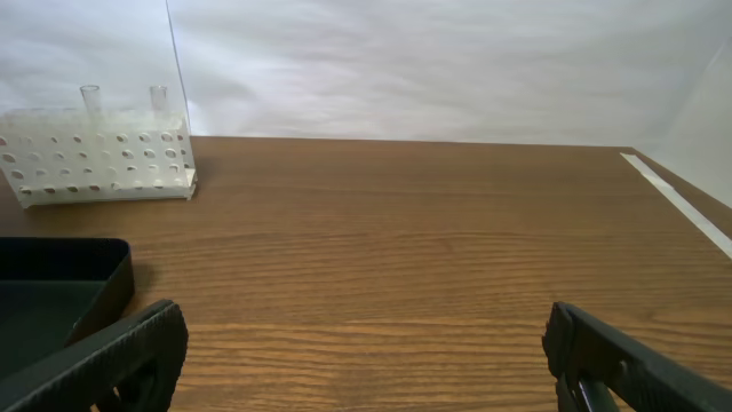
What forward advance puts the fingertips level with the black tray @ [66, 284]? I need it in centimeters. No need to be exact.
15 cm

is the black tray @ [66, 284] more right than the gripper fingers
No

